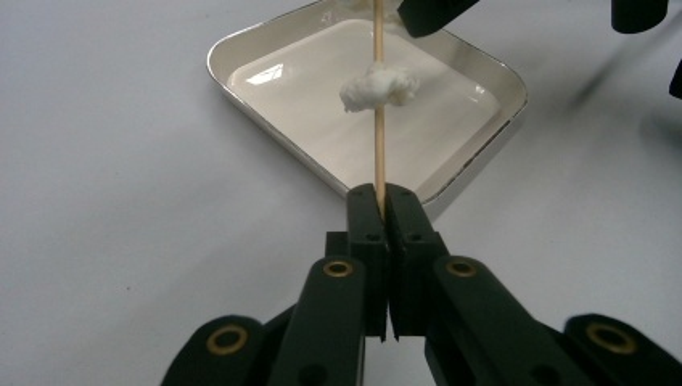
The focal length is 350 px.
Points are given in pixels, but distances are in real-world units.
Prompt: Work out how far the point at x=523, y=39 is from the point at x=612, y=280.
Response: roughly 20.8 cm

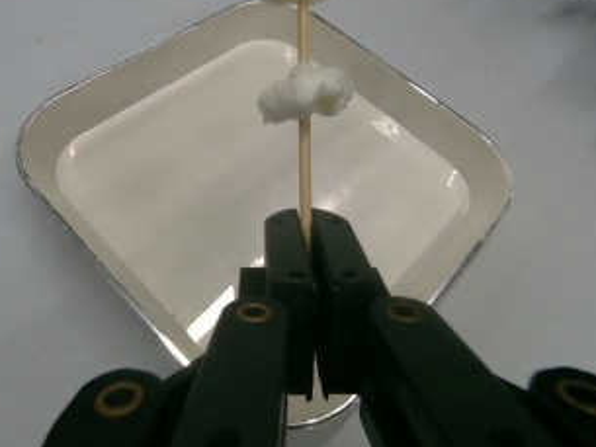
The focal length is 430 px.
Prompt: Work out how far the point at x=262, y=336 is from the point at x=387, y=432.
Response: roughly 2.5 cm

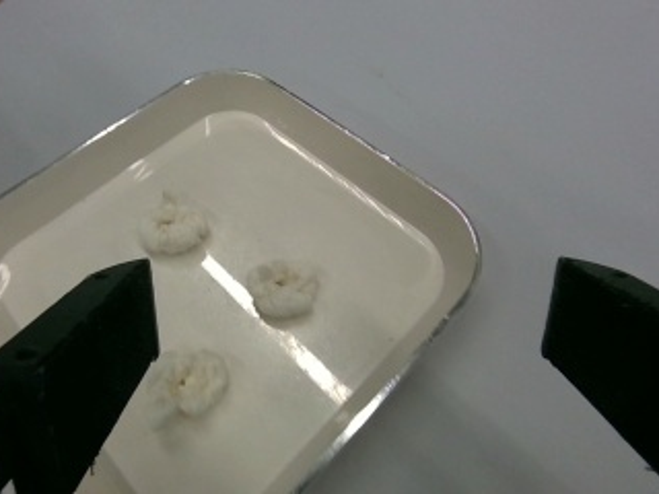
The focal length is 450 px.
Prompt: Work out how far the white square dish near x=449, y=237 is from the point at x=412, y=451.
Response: roughly 7.3 cm

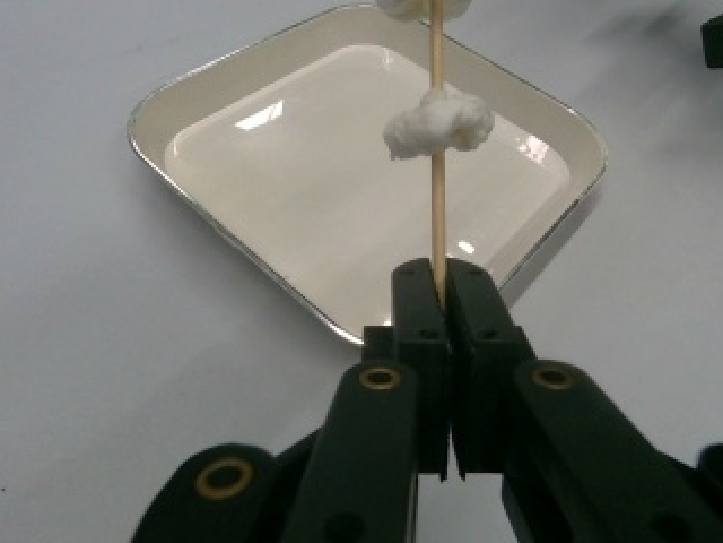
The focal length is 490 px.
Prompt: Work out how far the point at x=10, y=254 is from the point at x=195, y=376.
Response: roughly 8.0 cm

